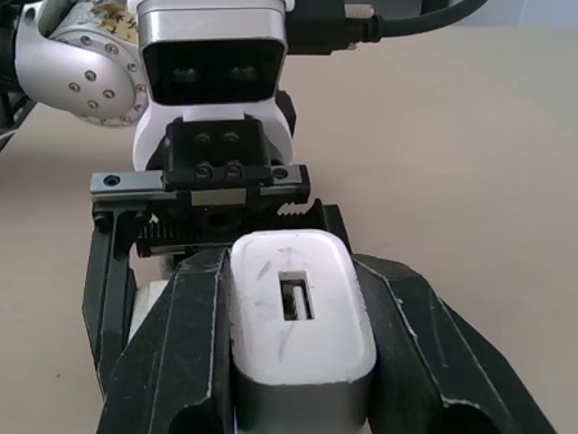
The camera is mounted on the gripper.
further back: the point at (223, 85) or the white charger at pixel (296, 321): the point at (223, 85)
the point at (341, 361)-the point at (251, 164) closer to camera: the point at (341, 361)
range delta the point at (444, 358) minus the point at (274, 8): -0.074 metres
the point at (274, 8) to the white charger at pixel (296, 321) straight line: 0.094 metres
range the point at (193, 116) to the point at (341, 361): 0.129 metres
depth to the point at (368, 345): 0.077 metres
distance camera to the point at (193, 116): 0.182 metres
